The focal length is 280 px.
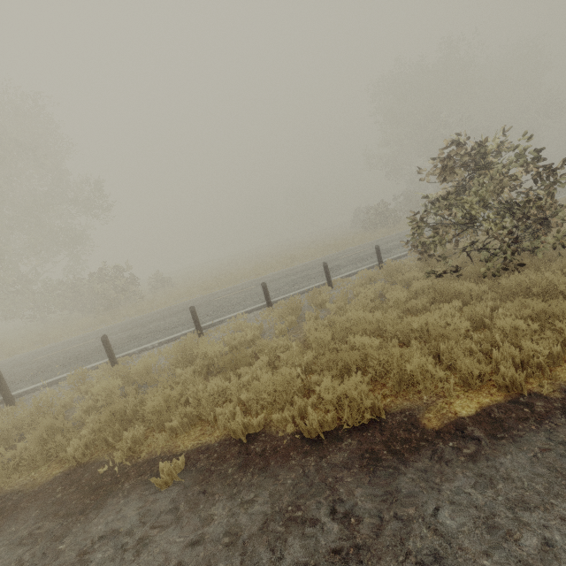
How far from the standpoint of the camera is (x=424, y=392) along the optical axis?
4.17 meters

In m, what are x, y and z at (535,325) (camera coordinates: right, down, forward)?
(3.88, 0.65, 4.35)

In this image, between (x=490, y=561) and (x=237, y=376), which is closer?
(x=490, y=561)

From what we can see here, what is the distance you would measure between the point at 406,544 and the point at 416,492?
514 mm

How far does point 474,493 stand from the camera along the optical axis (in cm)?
277

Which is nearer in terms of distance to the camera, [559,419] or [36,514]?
[559,419]

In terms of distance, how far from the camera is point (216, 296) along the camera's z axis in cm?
1459

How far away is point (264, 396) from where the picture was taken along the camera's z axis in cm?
439

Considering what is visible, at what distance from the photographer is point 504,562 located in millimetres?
2242

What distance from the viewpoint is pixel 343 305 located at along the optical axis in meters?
8.16

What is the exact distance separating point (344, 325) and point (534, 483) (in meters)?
3.93

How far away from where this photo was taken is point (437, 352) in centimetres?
486

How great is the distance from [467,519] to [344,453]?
4.44 feet

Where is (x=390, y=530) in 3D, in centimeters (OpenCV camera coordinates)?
(100, 231, 265)

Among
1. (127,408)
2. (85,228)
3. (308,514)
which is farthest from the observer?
(85,228)

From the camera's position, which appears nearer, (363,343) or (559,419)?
(559,419)

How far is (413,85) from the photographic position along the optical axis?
3241 cm

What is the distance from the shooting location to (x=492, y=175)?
7492mm

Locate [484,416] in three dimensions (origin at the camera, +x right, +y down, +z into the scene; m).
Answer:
(2.52, 1.68, 3.54)

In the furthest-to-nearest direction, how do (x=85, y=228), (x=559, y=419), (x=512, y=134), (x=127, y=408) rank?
1. (x=512, y=134)
2. (x=85, y=228)
3. (x=127, y=408)
4. (x=559, y=419)

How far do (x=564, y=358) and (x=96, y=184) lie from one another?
2798 cm

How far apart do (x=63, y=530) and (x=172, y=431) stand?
165 cm
